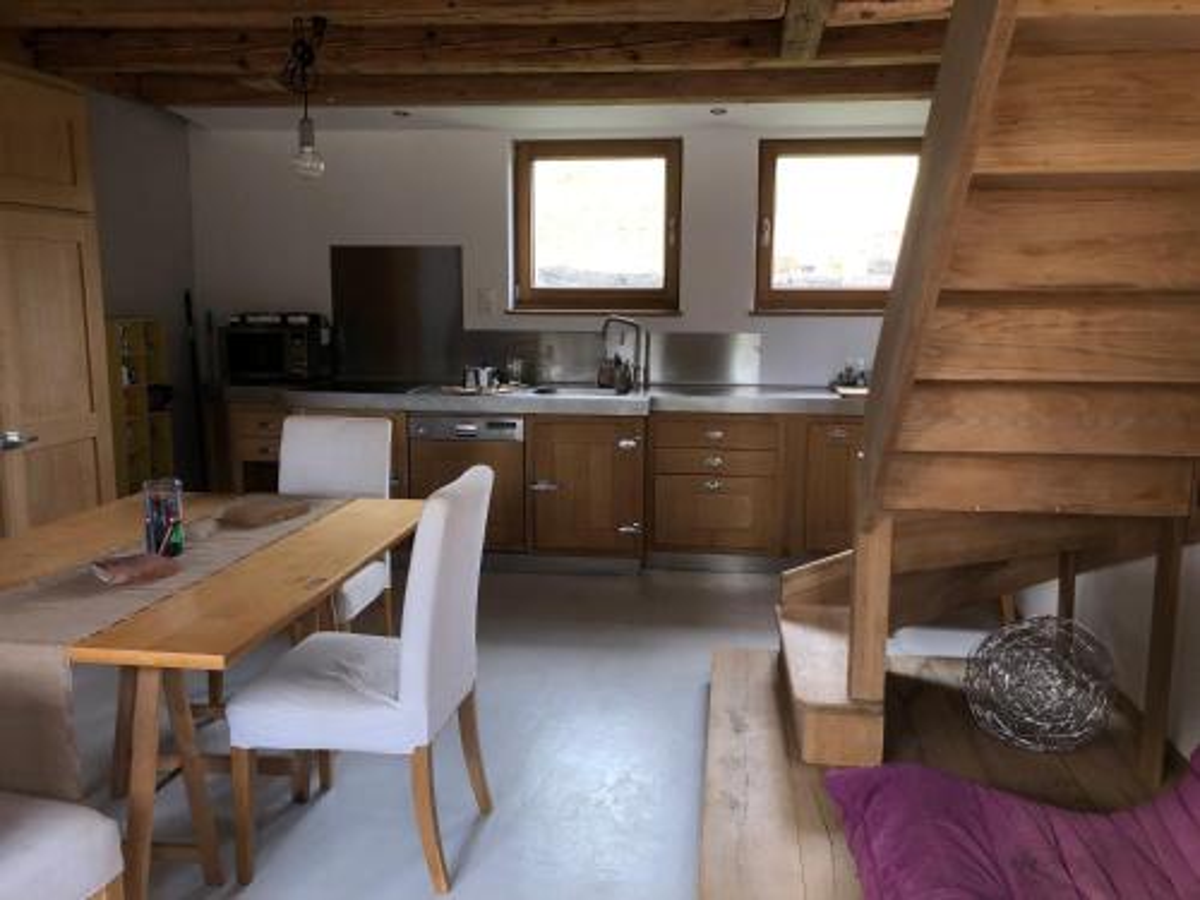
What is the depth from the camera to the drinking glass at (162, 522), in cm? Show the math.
Edge pixels: (164, 478), (165, 557)
Physical size across the line of sight ≈ 19.0 cm
Size in the image = √((165 − 164)² + (557 − 478)²) = 79 px
Focal length ≈ 1000 px
Depth = focal length × physical size ÷ size in the image = 1000 × 19.0 ÷ 79 = 240.5 cm
